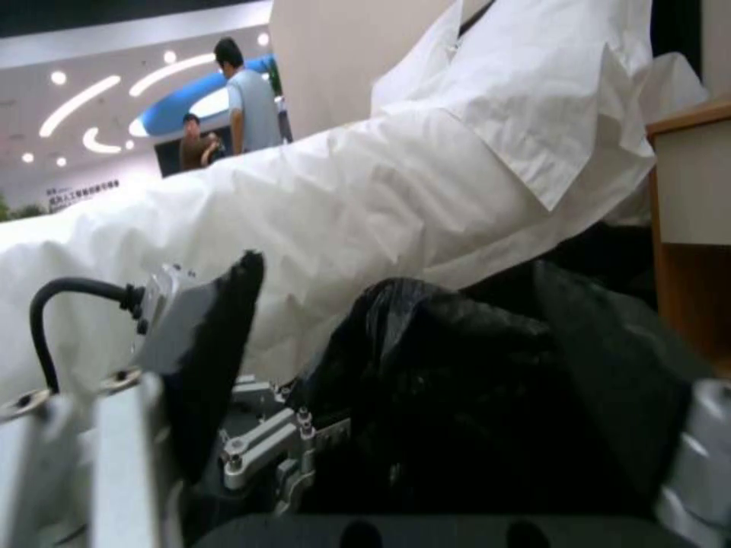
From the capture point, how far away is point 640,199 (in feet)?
2.278

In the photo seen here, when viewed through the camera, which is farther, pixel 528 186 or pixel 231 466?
pixel 528 186

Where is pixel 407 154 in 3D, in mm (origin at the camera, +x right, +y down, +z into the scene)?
(61, -132, 545)

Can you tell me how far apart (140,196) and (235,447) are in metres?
0.354

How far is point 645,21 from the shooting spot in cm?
79.4

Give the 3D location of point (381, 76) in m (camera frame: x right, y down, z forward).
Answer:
(0.085, -0.825, 2.046)

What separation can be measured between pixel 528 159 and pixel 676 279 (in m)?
0.382

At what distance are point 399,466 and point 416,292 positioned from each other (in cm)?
8.7

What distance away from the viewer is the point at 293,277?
1.503ft

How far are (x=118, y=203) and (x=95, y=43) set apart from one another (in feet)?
15.411

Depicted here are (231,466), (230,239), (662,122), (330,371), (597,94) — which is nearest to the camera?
(231,466)

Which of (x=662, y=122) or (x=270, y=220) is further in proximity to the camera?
(x=662, y=122)

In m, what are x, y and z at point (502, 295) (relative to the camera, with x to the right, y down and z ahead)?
(0.246, 0.029, 0.663)

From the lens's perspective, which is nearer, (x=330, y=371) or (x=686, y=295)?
(x=330, y=371)

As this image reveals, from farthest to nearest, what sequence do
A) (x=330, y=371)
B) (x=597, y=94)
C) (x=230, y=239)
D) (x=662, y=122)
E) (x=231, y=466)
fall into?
1. (x=662, y=122)
2. (x=597, y=94)
3. (x=230, y=239)
4. (x=330, y=371)
5. (x=231, y=466)

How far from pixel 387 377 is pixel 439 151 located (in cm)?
38.3

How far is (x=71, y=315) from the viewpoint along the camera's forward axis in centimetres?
38.6

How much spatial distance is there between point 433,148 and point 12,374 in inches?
21.11

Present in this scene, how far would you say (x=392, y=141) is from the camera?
0.550 meters

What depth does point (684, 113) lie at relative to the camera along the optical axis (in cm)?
59.5

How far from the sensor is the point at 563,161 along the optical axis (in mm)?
539

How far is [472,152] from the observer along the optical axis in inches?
22.10

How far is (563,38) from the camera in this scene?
2.701 ft
